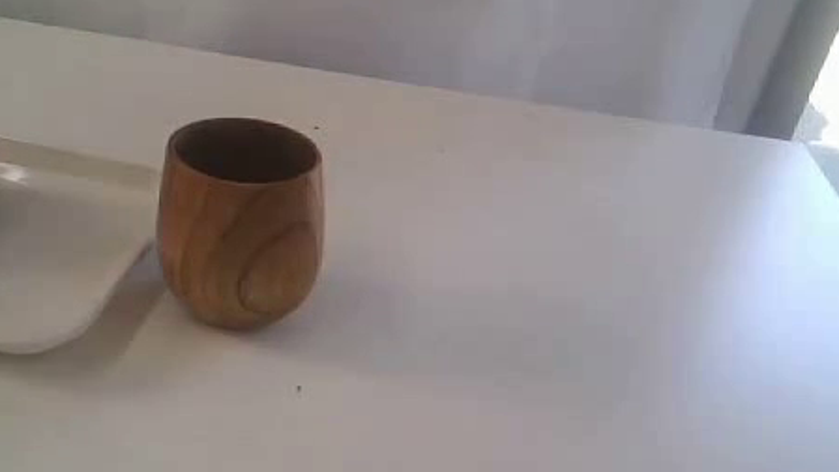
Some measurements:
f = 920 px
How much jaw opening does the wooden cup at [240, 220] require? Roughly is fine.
7 cm
